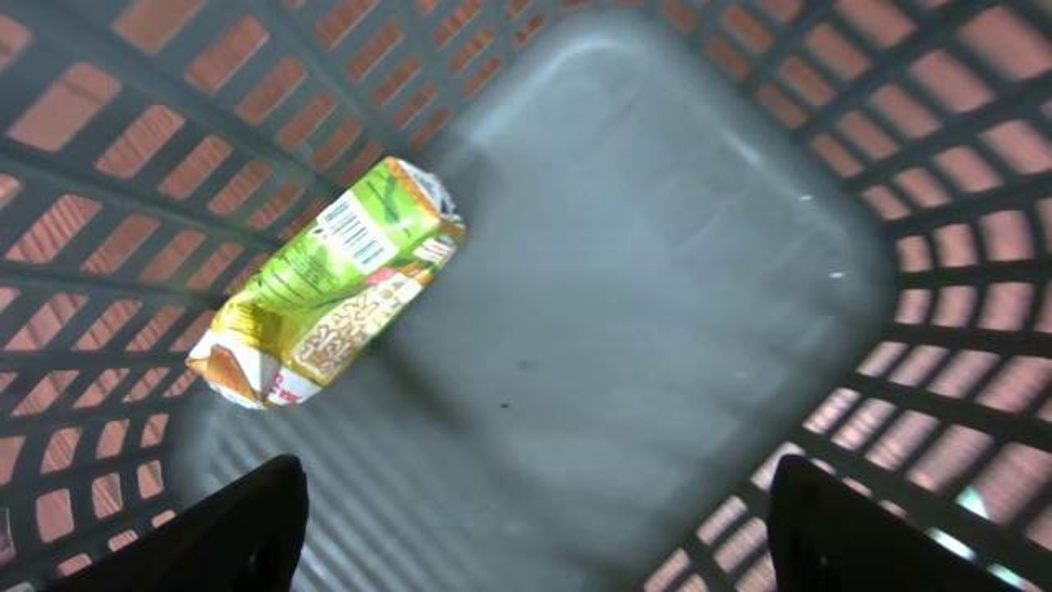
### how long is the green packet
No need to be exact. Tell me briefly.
5 in, roughly.

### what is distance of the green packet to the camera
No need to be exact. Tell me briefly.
10 in.

